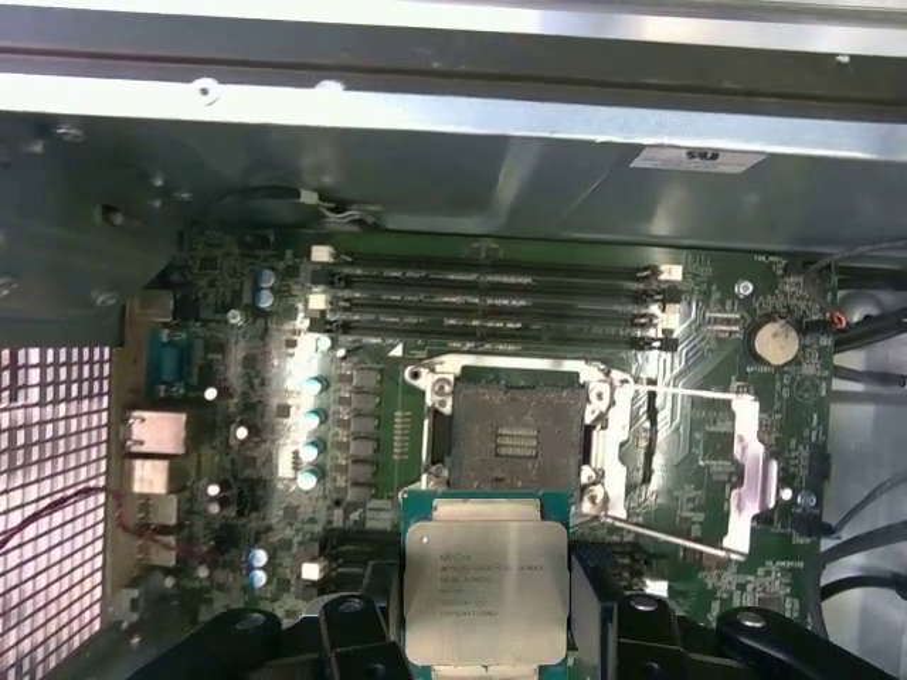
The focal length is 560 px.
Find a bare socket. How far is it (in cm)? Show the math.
Pixel: (517, 441)
Endpoints: (450, 434), (581, 439)
Size in the image = sqrt((581 - 450)**2 + (439 - 434)**2) = 131 px
True size ~ 5.9 cm
Depth = focal length * true size / size in the image = 560 * 5.9 / 131 = 25.2 cm
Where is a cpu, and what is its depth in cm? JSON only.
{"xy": [485, 581], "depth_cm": 14.8}
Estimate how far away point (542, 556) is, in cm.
14.9
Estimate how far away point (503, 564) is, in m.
0.148
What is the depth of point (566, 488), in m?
0.252
